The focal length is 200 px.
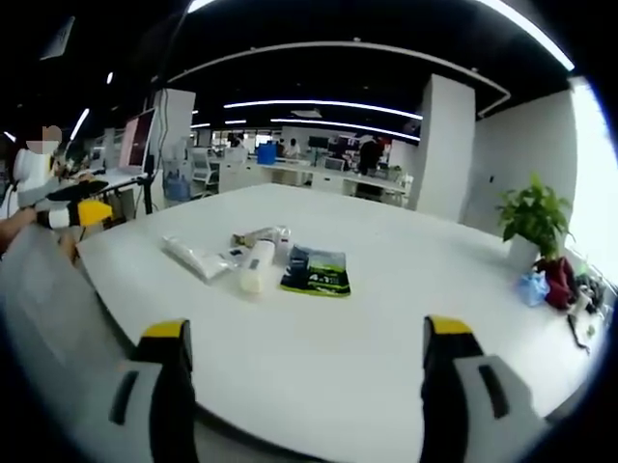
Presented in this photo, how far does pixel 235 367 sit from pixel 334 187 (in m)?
2.42

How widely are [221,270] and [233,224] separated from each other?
0.796ft

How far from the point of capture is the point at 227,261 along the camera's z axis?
1.179 feet

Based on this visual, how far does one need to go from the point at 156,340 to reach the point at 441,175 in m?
2.92

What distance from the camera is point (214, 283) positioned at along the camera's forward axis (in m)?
0.30

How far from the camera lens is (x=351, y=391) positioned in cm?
15.6

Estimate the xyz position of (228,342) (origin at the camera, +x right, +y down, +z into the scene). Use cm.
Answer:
(-9.2, 13.2, 19.8)

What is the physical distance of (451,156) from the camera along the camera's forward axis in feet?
6.69

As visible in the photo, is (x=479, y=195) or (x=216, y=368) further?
(x=479, y=195)

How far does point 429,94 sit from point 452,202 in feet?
5.12

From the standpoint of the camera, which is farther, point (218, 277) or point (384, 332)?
point (218, 277)

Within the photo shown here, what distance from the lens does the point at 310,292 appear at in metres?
0.31

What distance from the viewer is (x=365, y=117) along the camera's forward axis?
4781 millimetres

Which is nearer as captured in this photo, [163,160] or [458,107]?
[458,107]

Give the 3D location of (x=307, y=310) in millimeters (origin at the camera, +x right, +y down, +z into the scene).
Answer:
(1, 114, 274)

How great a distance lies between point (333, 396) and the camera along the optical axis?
0.15 meters

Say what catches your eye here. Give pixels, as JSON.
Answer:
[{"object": "potted plant", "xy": [532, 218]}]

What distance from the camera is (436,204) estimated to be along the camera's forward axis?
2.34 meters
